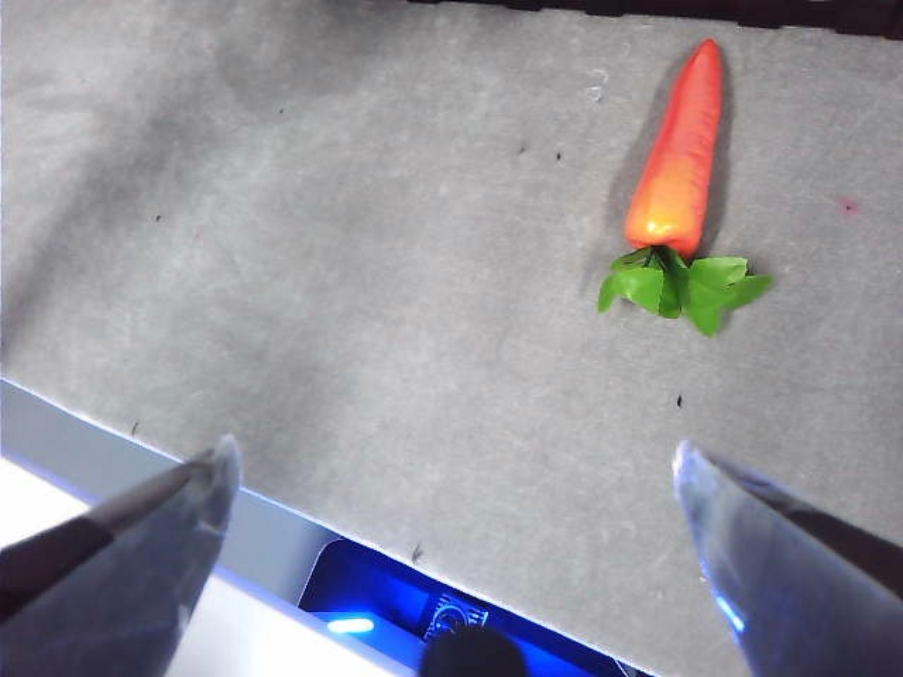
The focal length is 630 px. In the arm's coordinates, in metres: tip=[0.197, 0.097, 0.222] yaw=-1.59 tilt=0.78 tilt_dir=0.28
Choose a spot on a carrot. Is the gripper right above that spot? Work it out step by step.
Carrot: at (680, 148)
Spot straight below the gripper: (575, 532)
Error right in the picture ≈ 0.070 m
Error up in the picture ≈ 0.192 m
Picture right, in the arm's axes = (cos(yaw), sin(yaw)) = (cos(-1.59), sin(-1.59)) = (-0.019, -1.000)
Picture up, in the arm's axes = (-sin(yaw), cos(yaw)) = (1.000, -0.019)
Move = error right * picture right + error up * picture up = 0.070 * (-0.019, -1.000) + 0.192 * (1.000, -0.019) = (0.191, -0.074) m
Target = tip + move = (0.197, 0.097) + (0.191, -0.074) = (0.388, 0.023) m
Length of the move = sqrt(0.191^2 + (-0.074)^2) = 0.205 m
Lined up (within 0.02 m)? 0.205 >= 0.02, so no
